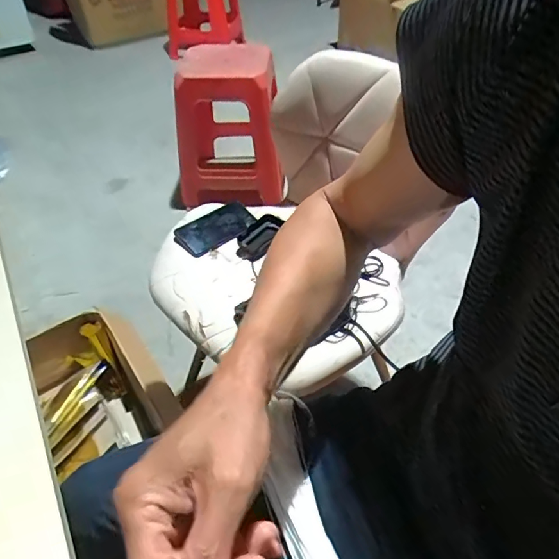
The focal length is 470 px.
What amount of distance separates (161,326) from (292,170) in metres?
0.61

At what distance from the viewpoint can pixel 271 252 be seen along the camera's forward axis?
0.41 m

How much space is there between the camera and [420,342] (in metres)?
1.27

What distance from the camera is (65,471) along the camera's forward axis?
0.95m

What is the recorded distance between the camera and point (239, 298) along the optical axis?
2.633 feet

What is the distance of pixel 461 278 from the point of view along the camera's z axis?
1.41 m

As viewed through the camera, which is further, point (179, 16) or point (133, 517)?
point (179, 16)

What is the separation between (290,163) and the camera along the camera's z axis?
94.3cm

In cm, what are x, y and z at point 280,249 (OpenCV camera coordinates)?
(0.1, -2.7, 41.4)

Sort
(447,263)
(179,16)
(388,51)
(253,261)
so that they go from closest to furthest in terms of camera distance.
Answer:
1. (253,261)
2. (447,263)
3. (388,51)
4. (179,16)

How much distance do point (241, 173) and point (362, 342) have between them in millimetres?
1112

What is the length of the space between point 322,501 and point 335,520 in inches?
0.83

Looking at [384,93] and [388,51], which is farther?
[388,51]

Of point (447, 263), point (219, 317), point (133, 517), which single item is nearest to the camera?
point (133, 517)

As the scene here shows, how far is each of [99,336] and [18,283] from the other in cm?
57.4

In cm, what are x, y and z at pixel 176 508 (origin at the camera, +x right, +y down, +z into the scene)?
(-5.2, 11.5, 23.8)

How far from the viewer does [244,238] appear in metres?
0.91

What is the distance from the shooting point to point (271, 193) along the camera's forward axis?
176.9 cm

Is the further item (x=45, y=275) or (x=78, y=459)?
(x=45, y=275)

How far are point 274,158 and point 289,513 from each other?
142.1 cm

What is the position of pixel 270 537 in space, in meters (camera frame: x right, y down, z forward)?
(-0.005, 0.140, 0.256)

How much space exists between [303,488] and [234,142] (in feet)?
4.93

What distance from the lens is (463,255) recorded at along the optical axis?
1426mm
